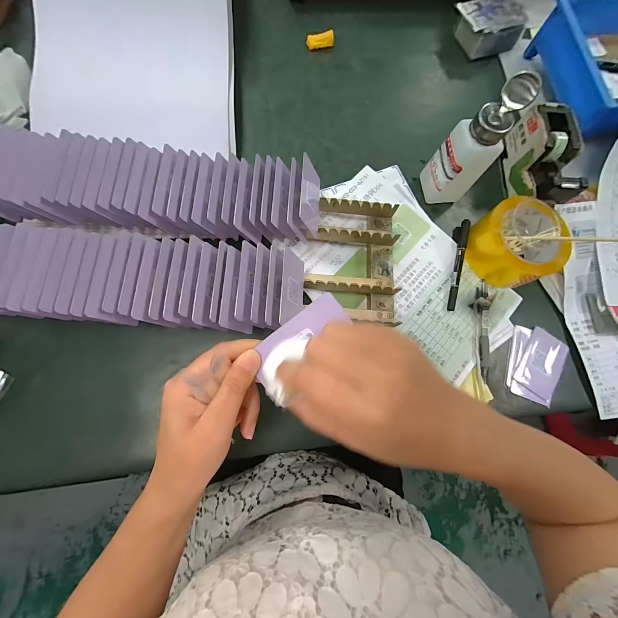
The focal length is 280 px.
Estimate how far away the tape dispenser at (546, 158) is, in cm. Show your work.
Edge pixels: (550, 102), (550, 204)
Physical size ≈ 14.4 cm
Size in pixels = 204 - 102 = 102 px
Distance = focal length * physical size / size in pixels = 280 * 14.4 / 102 = 39.5 cm
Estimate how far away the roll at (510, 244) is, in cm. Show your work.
Edge pixels: (466, 246), (572, 246)
Physical size ≈ 14.0 cm
Size in pixels = 572 - 466 = 106 px
Distance = focal length * physical size / size in pixels = 280 * 14.0 / 106 = 37.0 cm
